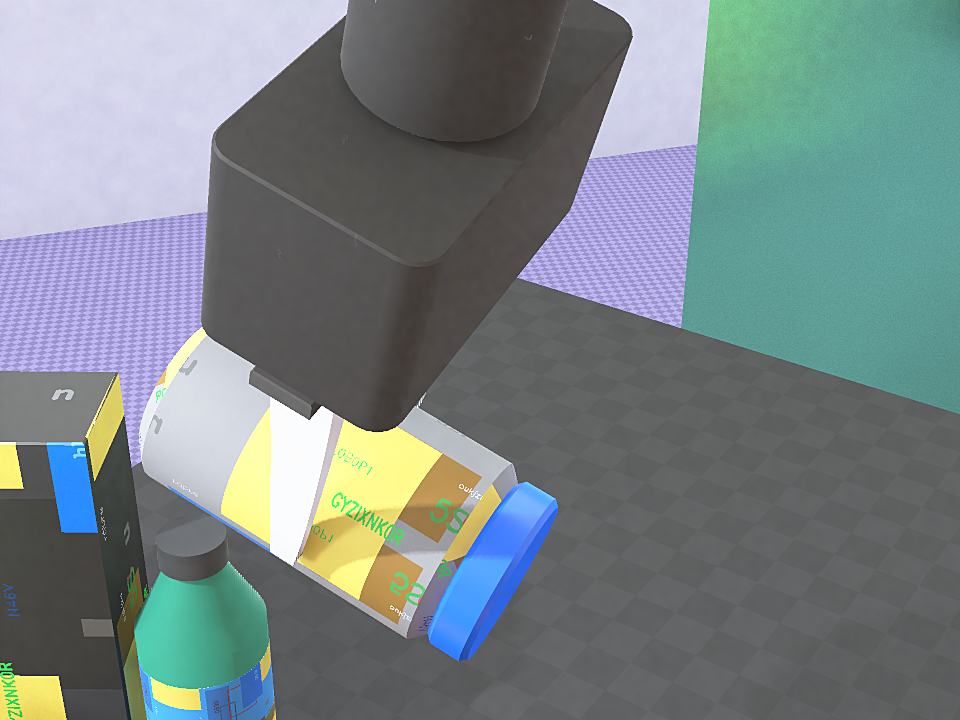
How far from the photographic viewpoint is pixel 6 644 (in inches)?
23.72

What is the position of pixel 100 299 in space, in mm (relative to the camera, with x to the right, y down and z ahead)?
(-790, -126, 2881)

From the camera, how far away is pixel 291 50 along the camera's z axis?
10.438 feet

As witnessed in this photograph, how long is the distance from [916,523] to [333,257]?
25.46 inches

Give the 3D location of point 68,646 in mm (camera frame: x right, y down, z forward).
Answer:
(-179, 125, 603)

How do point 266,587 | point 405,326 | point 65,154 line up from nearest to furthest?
1. point 405,326
2. point 266,587
3. point 65,154

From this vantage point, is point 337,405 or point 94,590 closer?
point 337,405

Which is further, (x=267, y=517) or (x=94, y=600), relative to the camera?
(x=94, y=600)

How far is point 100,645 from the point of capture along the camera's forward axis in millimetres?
602

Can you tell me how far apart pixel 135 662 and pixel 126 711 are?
0.079ft

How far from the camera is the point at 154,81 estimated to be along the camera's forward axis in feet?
10.168

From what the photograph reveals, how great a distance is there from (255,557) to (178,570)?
241 millimetres

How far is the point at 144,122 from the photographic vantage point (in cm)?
313.4

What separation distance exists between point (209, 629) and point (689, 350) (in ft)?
1.795

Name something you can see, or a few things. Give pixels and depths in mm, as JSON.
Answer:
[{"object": "jar", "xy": [379, 511], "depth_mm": 424}]

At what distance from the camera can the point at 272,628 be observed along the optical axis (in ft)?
2.511

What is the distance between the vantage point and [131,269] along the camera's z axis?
3008mm

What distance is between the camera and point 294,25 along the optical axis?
3.157 m
